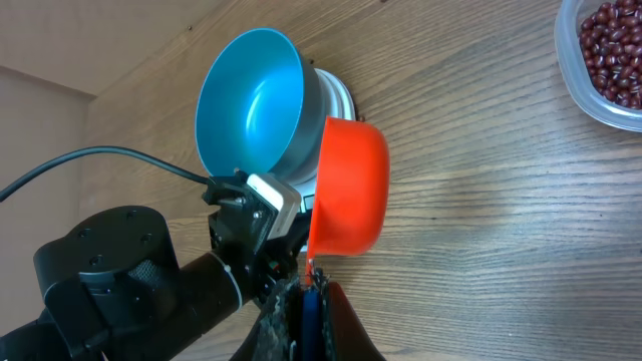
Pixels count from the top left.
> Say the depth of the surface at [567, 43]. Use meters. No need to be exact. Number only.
0.20
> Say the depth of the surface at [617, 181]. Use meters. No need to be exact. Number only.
0.24
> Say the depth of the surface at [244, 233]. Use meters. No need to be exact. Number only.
0.26
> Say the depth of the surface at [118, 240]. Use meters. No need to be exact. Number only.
0.19
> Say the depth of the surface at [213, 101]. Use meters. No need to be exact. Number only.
0.40
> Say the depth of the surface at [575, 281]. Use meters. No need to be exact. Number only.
0.24
